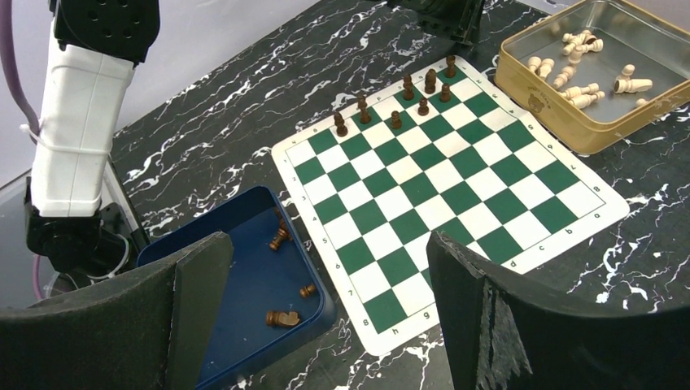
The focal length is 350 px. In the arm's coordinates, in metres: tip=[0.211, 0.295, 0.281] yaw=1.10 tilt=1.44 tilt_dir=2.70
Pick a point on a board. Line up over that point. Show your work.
Board: pixel (470, 175)
Going straight down, the gripper lands at: (391, 347)
Error right in the picture ≈ 0.118 m
Error up in the picture ≈ 0.198 m
Picture right, in the arm's axes = (cos(yaw), sin(yaw)) = (cos(1.10), sin(1.10)) = (0.454, 0.891)
Picture up, in the arm's axes = (-sin(yaw), cos(yaw)) = (-0.891, 0.454)
Move = error right × picture right + error up × picture up = 0.118 × (0.454, 0.891) + 0.198 × (-0.891, 0.454) = (-0.123, 0.195) m
Goal = tip + move = (0.211, 0.295) + (-0.123, 0.195) = (0.088, 0.490) m
Length of the move = √((-0.123)² + 0.195²) = 0.231 m
Lined up already (within 0.02 m)? 0.231 ≥ 0.02, so no
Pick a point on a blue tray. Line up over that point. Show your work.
Blue tray: pixel (269, 275)
Going straight down, the gripper lands at: (391, 347)
Error right in the picture ≈ -0.141 m
Error up in the picture ≈ 0.090 m
Picture right, in the arm's axes = (cos(yaw), sin(yaw)) = (cos(1.10), sin(1.10)) = (0.454, 0.891)
Picture up, in the arm's axes = (-sin(yaw), cos(yaw)) = (-0.891, 0.454)
Move = error right × picture right + error up × picture up = -0.141 × (0.454, 0.891) + 0.090 × (-0.891, 0.454) = (-0.144, -0.085) m
Goal = tip + move = (0.211, 0.295) + (-0.144, -0.085) = (0.067, 0.210) m
Length of the move = √((-0.144)² + (-0.085)²) = 0.167 m
Lined up already (within 0.02 m)? 0.167 ≥ 0.02, so no
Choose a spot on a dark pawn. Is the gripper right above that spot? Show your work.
Dark pawn: pixel (422, 110)
Going straight down, the gripper lands at: (391, 347)
Error right in the picture ≈ 0.073 m
Error up in the picture ≈ 0.312 m
Picture right, in the arm's axes = (cos(yaw), sin(yaw)) = (cos(1.10), sin(1.10)) = (0.454, 0.891)
Picture up, in the arm's axes = (-sin(yaw), cos(yaw)) = (-0.891, 0.454)
Move = error right × picture right + error up × picture up = 0.073 × (0.454, 0.891) + 0.312 × (-0.891, 0.454) = (-0.245, 0.207) m
Goal = tip + move = (0.211, 0.295) + (-0.245, 0.207) = (-0.034, 0.502) m
Length of the move = √((-0.245)² + 0.207²) = 0.321 m
Lined up (within 0.02 m)? 0.321 ≥ 0.02, so no
